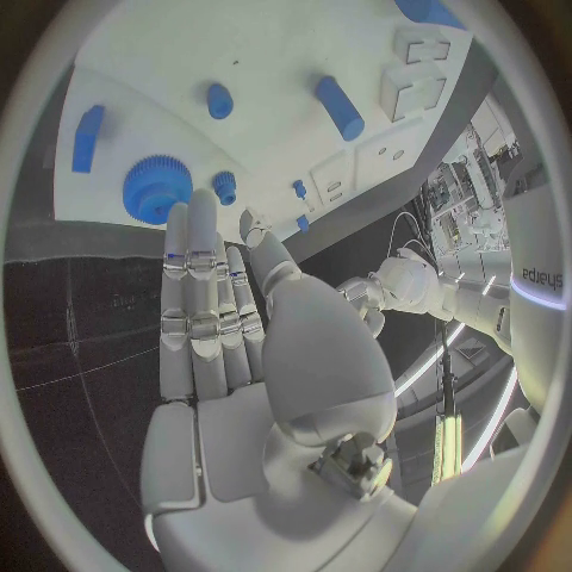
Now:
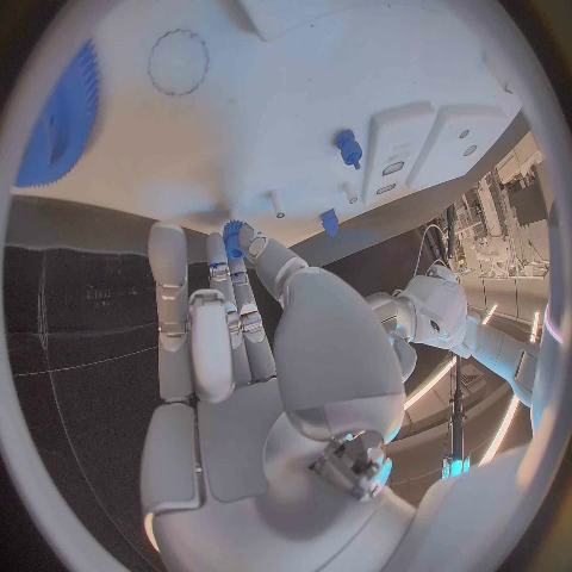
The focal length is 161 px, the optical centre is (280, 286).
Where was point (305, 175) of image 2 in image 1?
[280, 203]
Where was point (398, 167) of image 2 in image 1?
[337, 185]
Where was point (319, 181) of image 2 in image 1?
[289, 204]
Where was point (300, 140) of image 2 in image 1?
[273, 191]
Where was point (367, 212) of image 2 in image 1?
[333, 211]
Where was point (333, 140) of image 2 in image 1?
[290, 186]
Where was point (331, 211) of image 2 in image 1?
[303, 216]
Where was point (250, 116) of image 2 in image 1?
[250, 189]
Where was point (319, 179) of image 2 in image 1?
[289, 203]
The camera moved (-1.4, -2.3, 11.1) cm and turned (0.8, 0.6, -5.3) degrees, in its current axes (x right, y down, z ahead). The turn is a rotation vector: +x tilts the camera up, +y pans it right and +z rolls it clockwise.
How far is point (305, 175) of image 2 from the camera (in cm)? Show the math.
Match in image 1: (280, 203)
Lens distortion: too large to triangulate
Estimated depth ≈ 11.7 cm
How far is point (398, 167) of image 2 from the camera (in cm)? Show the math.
Match in image 1: (337, 185)
Lens distortion: too large to triangulate
Estimated depth ≈ 11.2 cm
